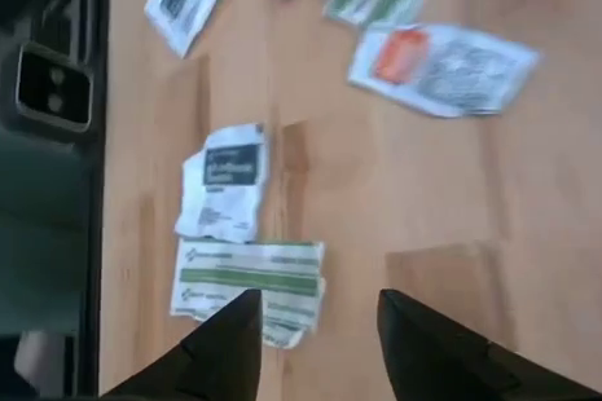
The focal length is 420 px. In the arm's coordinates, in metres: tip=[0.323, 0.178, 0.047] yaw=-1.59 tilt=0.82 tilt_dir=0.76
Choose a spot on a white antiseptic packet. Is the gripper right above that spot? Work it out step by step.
White antiseptic packet: at (228, 168)
Where the gripper would land: (404, 306)
Offset right in the picture ≈ -0.080 m
Offset up in the picture ≈ 0.066 m
Picture right, in the arm's axes = (cos(yaw), sin(yaw)) = (cos(-1.59), sin(-1.59)) = (-0.019, -1.000)
Picture up, in the arm's axes = (-sin(yaw), cos(yaw)) = (1.000, -0.019)
Move = offset right × picture right + offset up × picture up = -0.080 × (-0.019, -1.000) + 0.066 × (1.000, -0.019) = (0.068, 0.079) m
Goal = tip + move = (0.323, 0.178) + (0.068, 0.079) = (0.391, 0.257) m
Length of the move = √(0.068² + 0.079²) = 0.104 m
Lined up (within 0.02 m)? 0.104 ≥ 0.02, so no
